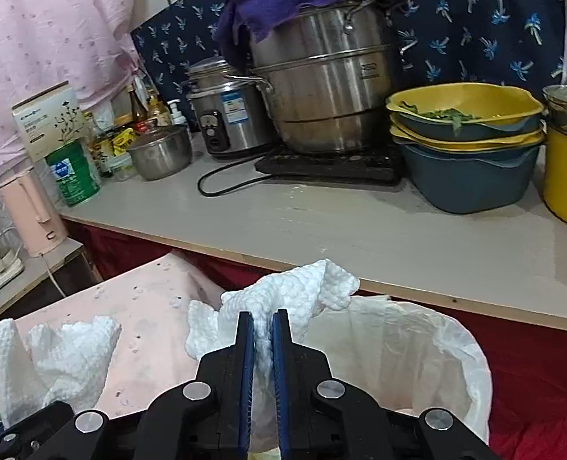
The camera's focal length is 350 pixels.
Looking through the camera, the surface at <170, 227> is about 61 centimetres away.
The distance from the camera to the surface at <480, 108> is 48 centimetres.
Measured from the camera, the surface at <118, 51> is 111 centimetres away.
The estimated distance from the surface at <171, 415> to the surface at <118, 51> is 142 centimetres.
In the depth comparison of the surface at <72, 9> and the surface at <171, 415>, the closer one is the surface at <171, 415>.
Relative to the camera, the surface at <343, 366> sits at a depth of 40 centimetres.
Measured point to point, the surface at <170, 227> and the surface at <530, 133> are 59 centimetres apart.
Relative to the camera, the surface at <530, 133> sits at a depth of 34 centimetres.
